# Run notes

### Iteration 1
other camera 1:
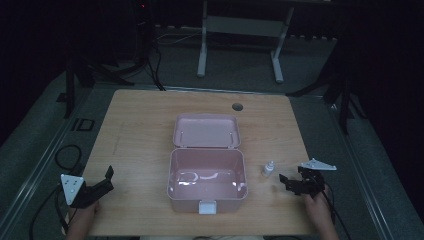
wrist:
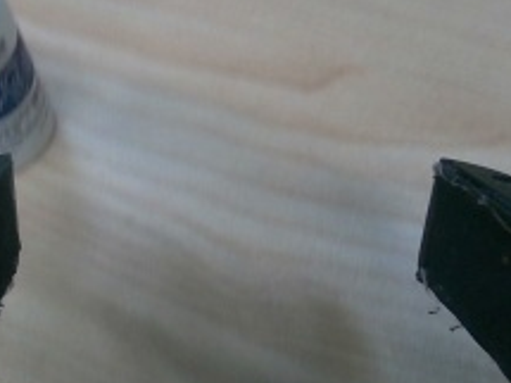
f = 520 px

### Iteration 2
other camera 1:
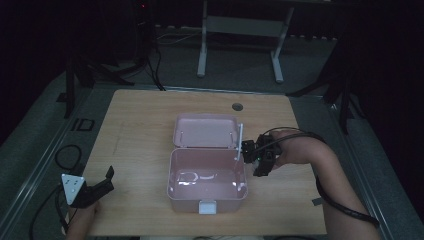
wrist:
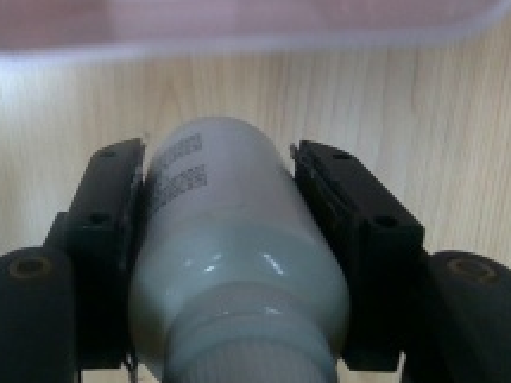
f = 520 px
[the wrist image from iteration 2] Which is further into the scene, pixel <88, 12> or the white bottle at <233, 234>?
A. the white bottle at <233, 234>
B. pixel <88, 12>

B

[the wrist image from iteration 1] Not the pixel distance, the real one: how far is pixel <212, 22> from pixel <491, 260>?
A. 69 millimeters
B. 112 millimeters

B

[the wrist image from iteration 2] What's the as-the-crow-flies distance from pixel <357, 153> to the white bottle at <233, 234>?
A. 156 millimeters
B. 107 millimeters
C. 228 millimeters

C

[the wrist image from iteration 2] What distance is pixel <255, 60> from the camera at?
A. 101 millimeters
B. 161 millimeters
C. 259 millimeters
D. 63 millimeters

C

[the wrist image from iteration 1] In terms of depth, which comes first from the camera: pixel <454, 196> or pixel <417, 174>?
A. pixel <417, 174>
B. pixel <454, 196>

B

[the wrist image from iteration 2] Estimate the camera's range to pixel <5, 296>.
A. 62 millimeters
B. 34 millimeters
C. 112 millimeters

A

